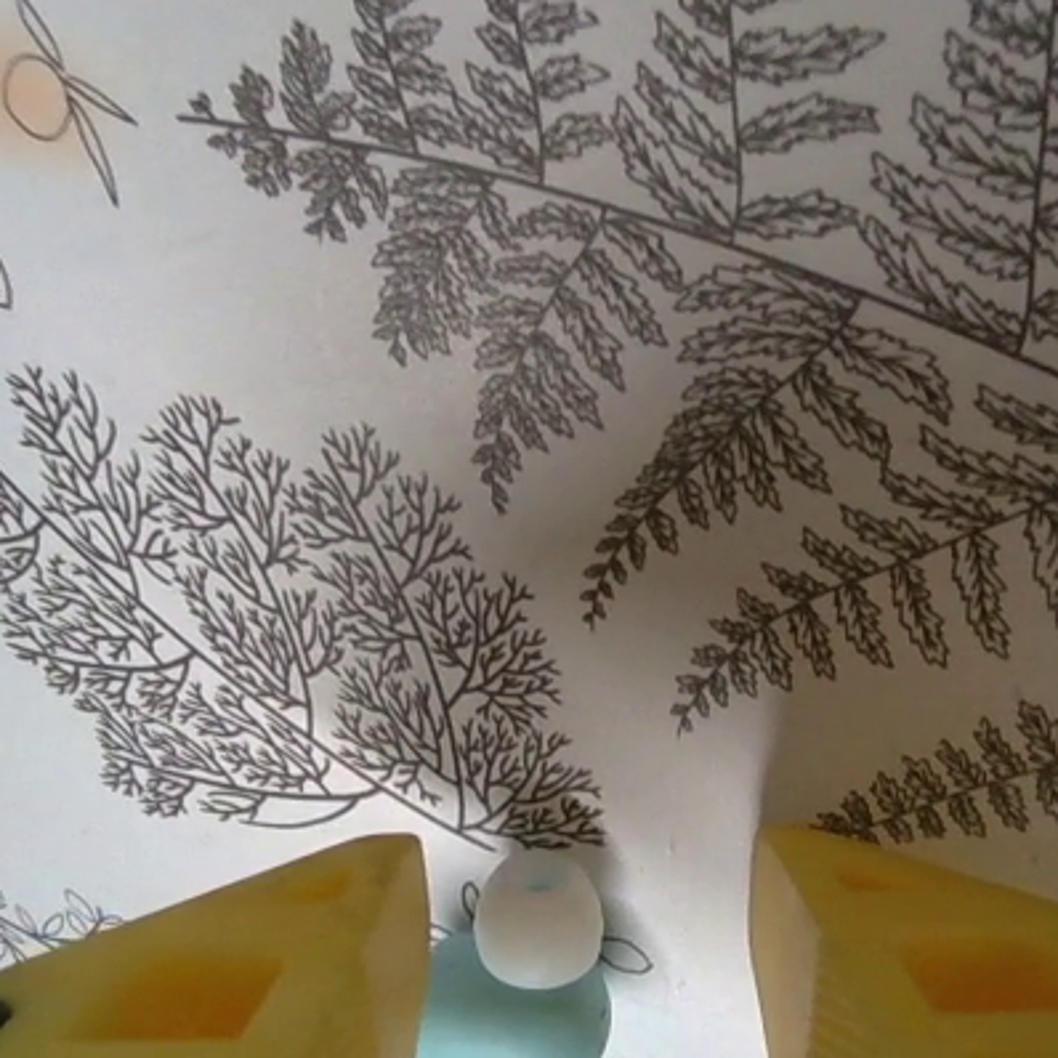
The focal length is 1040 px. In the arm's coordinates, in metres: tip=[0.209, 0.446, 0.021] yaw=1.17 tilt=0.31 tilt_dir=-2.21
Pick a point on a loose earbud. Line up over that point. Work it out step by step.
Loose earbud: at (522, 976)
Going straight down, the gripper lands at: (609, 831)
Error right in the image ≈ -0.006 m
Error up in the image ≈ -0.010 m
Image right, in the arm's axes = (cos(yaw), sin(yaw)) = (cos(1.17), sin(1.17)) = (0.390, 0.921)
Image up, in the arm's axes = (-sin(yaw), cos(yaw)) = (-0.921, 0.390)
Move = error right · image right + error up · image up = -0.006 · (0.390, 0.921) + (-0.010) · (-0.921, 0.390) = (0.007, -0.009) m
Target = tip + move = (0.209, 0.446) + (0.007, -0.009) = (0.216, 0.437) m
Length of the move = √(0.007² + (-0.009)²) = 0.011 m
Lined up before moving (within 0.02 m)? 0.011 < 0.02, so yes
